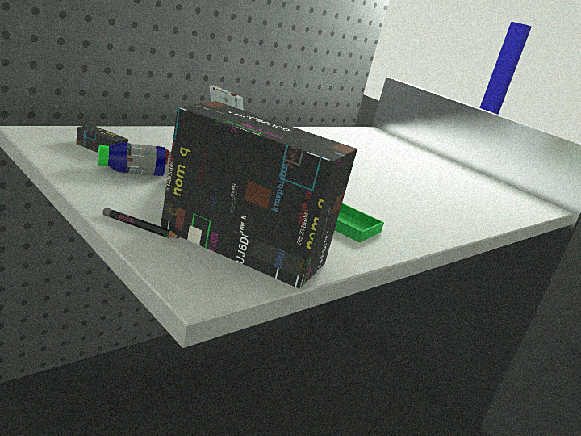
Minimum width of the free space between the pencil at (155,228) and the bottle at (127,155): 13.2 cm
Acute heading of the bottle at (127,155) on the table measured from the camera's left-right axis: 20 deg
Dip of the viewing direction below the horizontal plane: 23 deg
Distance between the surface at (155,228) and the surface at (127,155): 18.5 cm
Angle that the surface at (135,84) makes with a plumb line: 0 deg
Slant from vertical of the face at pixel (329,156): 88 deg
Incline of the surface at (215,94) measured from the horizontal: 73 deg
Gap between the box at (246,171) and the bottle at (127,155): 10.9 cm
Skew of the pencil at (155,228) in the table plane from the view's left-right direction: 17 deg
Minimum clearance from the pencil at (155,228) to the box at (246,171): 0.7 cm
